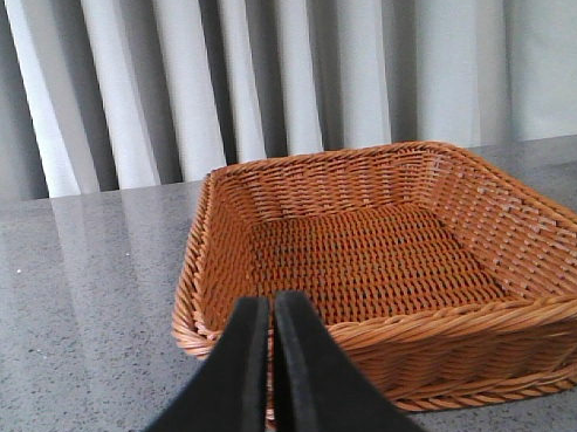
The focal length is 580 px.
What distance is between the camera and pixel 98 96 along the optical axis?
759mm

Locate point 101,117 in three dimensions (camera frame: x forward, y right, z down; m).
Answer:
(0.764, -0.250, -0.131)

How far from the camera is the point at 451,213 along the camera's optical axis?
493 millimetres

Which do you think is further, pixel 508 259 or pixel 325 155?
pixel 325 155

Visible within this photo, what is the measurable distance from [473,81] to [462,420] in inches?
21.49

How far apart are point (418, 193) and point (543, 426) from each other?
290 mm

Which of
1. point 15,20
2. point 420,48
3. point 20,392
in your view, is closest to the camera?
point 20,392

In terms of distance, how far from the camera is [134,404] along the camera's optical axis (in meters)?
0.330

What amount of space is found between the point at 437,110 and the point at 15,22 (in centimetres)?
53.7

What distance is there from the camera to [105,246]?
1.854 ft

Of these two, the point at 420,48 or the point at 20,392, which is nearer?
the point at 20,392

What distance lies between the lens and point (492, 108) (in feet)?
2.537

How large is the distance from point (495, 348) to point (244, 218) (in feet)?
1.013

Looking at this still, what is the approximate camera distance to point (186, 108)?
732 mm

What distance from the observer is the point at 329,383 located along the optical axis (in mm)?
80

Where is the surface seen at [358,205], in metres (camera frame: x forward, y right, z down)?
(0.555, 0.068, -0.010)

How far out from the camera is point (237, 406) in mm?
75

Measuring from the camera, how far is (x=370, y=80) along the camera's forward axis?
740 millimetres

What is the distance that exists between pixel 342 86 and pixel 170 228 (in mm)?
311

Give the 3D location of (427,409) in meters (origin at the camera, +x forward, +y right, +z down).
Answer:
(0.299, 0.070, 0.097)

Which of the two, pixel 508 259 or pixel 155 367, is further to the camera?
pixel 508 259

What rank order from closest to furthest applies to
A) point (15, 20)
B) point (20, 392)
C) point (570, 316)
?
point (570, 316) → point (20, 392) → point (15, 20)

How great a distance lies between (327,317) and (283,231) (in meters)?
0.159
